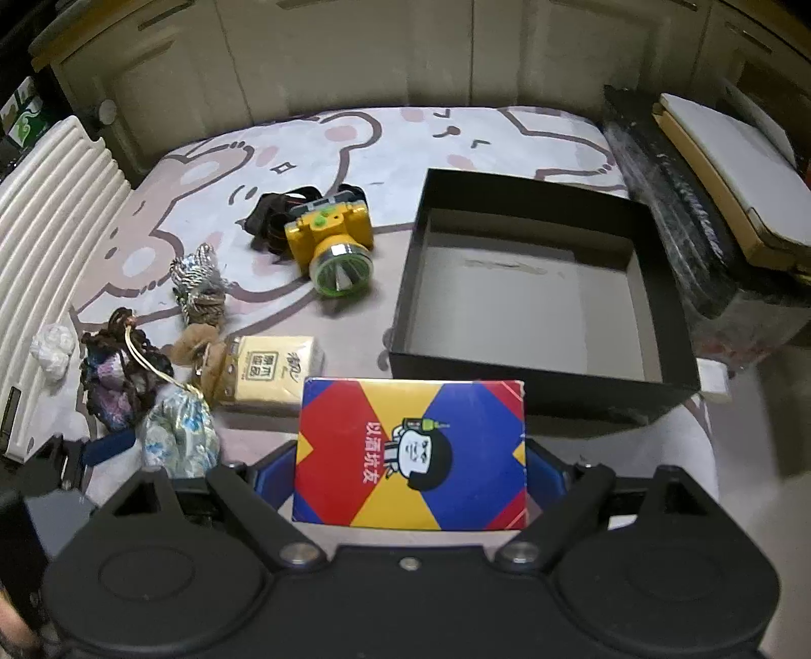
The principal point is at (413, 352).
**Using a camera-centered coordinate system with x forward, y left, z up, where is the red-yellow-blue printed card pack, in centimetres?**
(11.2, 0.8, -3.1)

